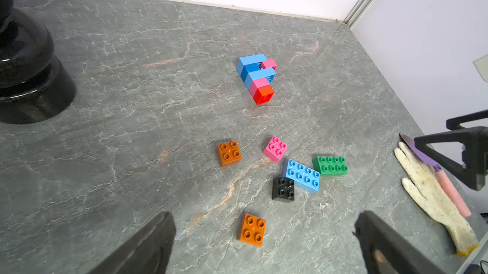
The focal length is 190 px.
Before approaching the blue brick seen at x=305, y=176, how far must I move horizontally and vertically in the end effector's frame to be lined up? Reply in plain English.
The in-plane displacement from the gripper axis to the blue brick seen at x=305, y=176 amounts to 77 mm to the right and 153 mm down.
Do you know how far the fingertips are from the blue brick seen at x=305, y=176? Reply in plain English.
Estimated at 256 mm.
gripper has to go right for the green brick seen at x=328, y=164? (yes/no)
yes
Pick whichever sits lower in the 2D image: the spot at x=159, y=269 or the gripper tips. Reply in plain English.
In the 2D image, the spot at x=159, y=269 appears lower than the gripper tips.
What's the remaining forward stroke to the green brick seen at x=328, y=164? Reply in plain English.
Something like 222 mm.
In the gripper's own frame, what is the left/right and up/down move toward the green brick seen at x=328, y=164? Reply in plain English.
Move 127 mm to the right and 156 mm down.
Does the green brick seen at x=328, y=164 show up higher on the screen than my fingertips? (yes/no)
Yes.
